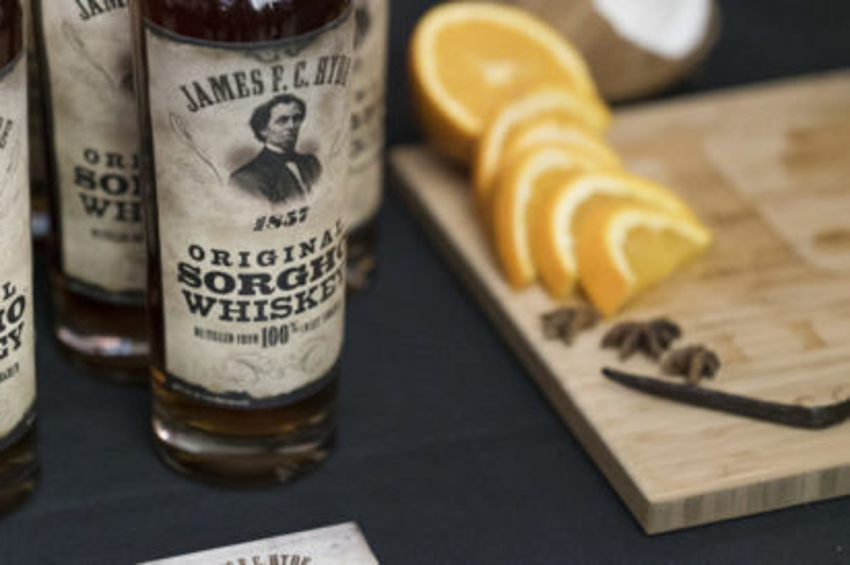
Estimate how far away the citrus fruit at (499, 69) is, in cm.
110.8
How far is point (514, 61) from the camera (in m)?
1.087
